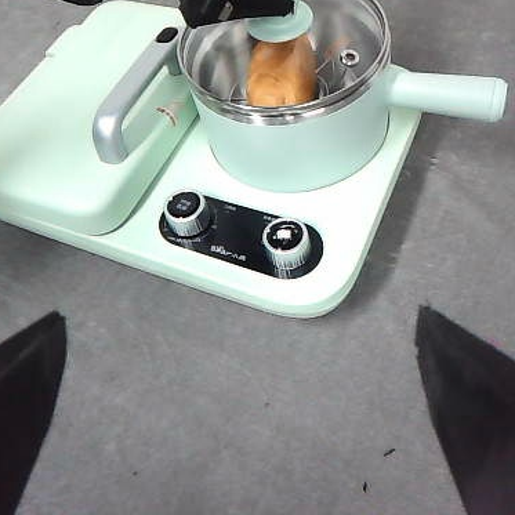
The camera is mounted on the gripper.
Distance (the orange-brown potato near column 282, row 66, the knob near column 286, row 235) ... 125mm
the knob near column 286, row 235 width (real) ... 33mm
